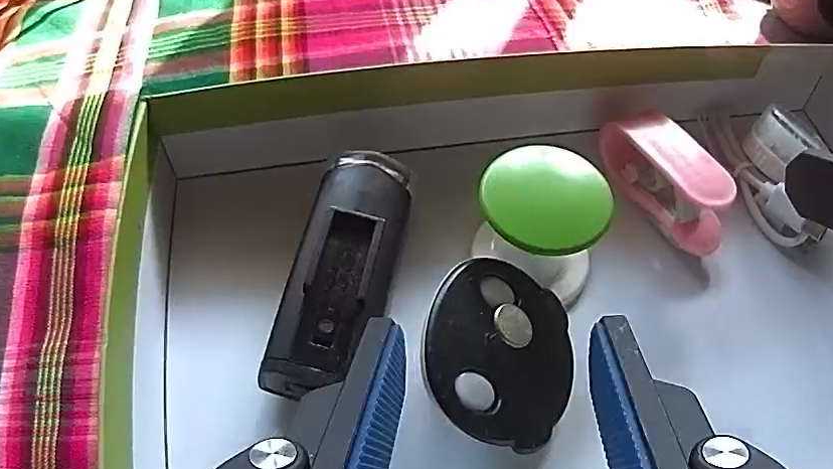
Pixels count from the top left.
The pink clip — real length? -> Probably 4.6 centimeters.
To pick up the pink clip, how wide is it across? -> About 2.6 centimeters, judging by the image.
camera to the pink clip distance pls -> Its depth is about 17.0 centimeters.
